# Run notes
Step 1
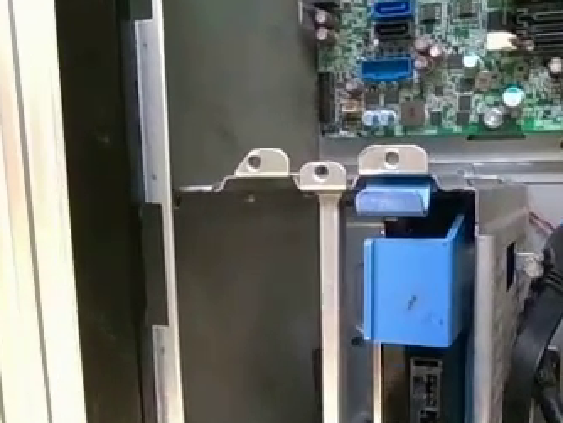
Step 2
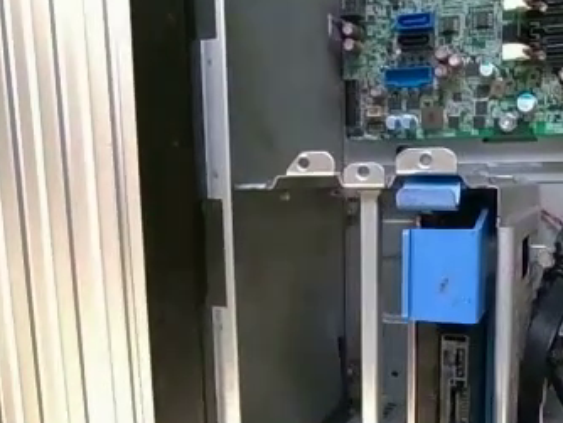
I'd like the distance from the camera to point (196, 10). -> approx. 0.200 m
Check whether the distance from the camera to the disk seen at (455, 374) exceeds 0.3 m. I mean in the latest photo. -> no
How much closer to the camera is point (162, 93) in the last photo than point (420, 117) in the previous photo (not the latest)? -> 0.098 m
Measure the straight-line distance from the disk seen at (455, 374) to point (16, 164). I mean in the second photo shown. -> approx. 0.366 m
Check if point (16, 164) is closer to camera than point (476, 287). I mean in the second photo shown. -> no
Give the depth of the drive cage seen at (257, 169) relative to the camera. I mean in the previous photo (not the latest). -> approx. 0.176 m
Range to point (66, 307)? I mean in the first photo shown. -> approx. 0.417 m
